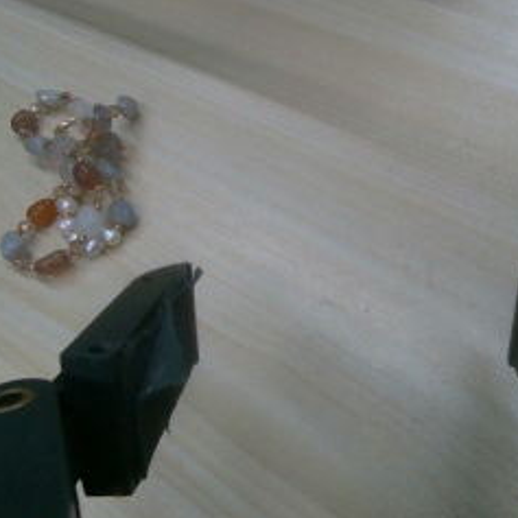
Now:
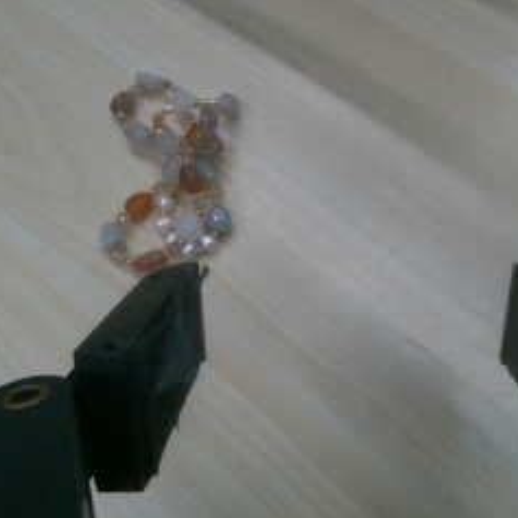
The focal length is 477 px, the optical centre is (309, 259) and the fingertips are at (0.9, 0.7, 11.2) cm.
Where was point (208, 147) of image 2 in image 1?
[105, 146]
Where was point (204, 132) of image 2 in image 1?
[99, 131]
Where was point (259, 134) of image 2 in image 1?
[160, 131]
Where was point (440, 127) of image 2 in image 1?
[337, 100]
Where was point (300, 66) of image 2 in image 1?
[199, 66]
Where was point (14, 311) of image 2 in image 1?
out of view
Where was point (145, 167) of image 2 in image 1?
[49, 177]
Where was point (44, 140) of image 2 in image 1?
out of view
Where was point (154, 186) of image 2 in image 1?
[54, 191]
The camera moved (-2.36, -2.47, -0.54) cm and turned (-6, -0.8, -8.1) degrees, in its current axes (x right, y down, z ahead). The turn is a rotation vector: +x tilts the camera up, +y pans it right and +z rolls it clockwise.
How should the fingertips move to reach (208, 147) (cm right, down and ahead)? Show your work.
Same point in image 1: (105, 146)
Lens distortion: small
Without the rotation = (105, 146) rotated by (6, 0.8, 8.1) degrees = (128, 64)
Parallax in y = 64 − 147 = -83 px
Pixels from centre = 64 − 259 = -195 px
Depth = (focal length × move down − pixels from centre × move ahead) / parallax = (477 × (-2.47) − (-195) × (-0.54)) / (-83) = (-1178.19 − 105.3) / (-83) = -1283.49 / (-83) = 15.5 cm
Right of the camera = (x − centre x) × depth / focal length = (208 − 309) × 15.5 / 477 = -3.3 cm
Down from the camera = (y − centre y) × depth / focal length = (147 − 259) × 15.5 / 477 = -3.6 cm
From the fingertips = (right, down, depth) − fingertips = (-3.3, -3.6, 15.5) − (0.9, 0.7, 11.2) = (-4.2, -4.3, 4.3) cm
If I closed now, would that point be between the fingertips? no
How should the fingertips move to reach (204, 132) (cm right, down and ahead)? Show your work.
Same point in image 1: (99, 131)
Lens distortion: small
Without the rotation = (99, 131) rotated by (6, 0.8, 8.1) degrees = (123, 48)
Parallax in y = 48 − 132 = -84 px
Pixels from centre = 48 − 259 = -211 px
Depth = (focal length × move down − pixels from centre × move ahead) / parallax = (477 × (-2.47) − (-211) × (-0.54)) / (-84) = (-1178.19 − 113.94) / (-84) = -1292.13 / (-84) = 15.4 cm
Right of the camera = (x − centre x) × depth / focal length = (204 − 309) × 15.4 / 477 = -3.4 cm
Down from the camera = (y − centre y) × depth / focal length = (132 − 259) × 15.4 / 477 = -4.1 cm
From the fingertips = (right, down, depth) − fingertips = (-3.4, -4.1, 15.4) − (0.9, 0.7, 11.2) = (-4.3, -4.8, 4.2) cm
If I closed now, would that point be between the fingertips? no
